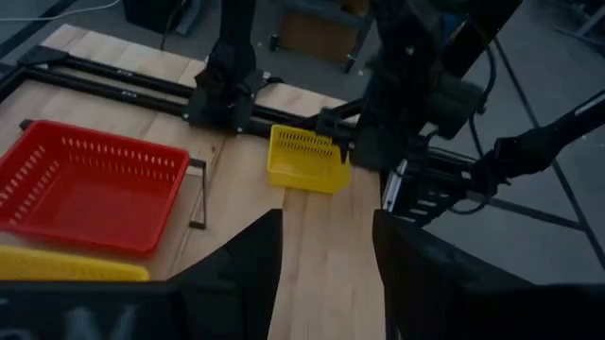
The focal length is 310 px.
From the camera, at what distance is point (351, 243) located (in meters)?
0.553

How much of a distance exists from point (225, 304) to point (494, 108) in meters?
3.062

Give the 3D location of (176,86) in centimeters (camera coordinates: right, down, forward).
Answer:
(-27.4, -18.5, 65.1)

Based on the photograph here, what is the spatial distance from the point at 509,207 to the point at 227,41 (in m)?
2.002

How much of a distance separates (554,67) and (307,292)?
14.030ft

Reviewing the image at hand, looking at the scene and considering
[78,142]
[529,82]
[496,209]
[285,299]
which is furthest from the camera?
[529,82]

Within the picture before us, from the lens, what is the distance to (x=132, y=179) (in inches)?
13.90

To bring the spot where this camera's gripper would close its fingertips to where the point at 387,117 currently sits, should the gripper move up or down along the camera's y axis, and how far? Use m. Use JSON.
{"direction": "up", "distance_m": 0.096}

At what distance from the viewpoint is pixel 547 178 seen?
7.030 feet

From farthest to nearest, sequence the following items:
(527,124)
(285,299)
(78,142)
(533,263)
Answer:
(527,124)
(533,263)
(285,299)
(78,142)

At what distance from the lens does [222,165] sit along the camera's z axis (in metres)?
0.579

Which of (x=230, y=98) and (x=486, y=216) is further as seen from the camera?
(x=486, y=216)

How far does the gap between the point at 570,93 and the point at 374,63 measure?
12.601 feet

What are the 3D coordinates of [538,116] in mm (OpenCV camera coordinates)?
(2075, -500, 2687)

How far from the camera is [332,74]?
89.33 inches

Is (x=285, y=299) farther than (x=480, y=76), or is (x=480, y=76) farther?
(x=480, y=76)

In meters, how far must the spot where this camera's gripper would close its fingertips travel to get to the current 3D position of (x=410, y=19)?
0.303

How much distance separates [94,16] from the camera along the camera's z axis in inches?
80.39

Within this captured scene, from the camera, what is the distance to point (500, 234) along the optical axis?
1720 millimetres

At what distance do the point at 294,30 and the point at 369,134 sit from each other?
6.577 feet

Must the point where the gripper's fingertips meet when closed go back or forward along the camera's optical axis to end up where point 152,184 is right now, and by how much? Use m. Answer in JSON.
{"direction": "forward", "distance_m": 0.248}

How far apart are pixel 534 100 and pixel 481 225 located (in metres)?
1.877

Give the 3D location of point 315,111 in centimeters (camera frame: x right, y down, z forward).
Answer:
(2.5, -14.5, 72.8)

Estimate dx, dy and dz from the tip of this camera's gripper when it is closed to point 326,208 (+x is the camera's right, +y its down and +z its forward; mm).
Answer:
(32, 48, 472)

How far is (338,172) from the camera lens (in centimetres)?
58.8

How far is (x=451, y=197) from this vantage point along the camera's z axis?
2.350 ft
